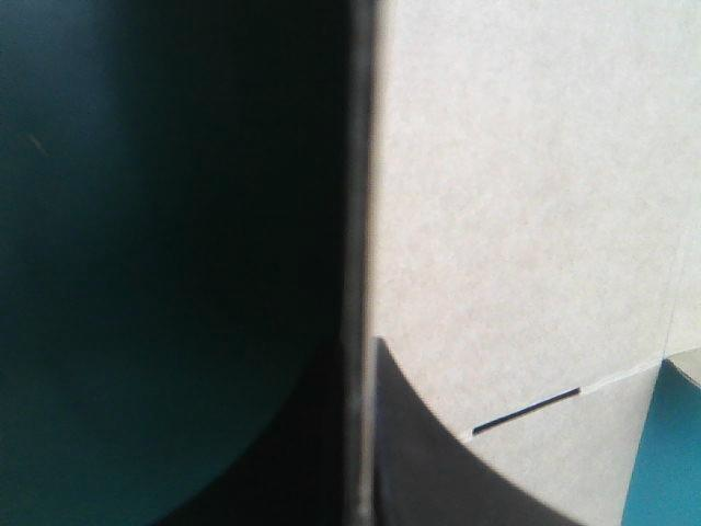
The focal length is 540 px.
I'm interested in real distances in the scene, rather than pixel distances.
d(the point at <423, 385>, the point at <298, 411>) - 10 cm
the point at <473, 464> depth value - 7 cm
camera depth of the point at <331, 472> - 7 cm
the point at <298, 411> observed depth - 9 cm
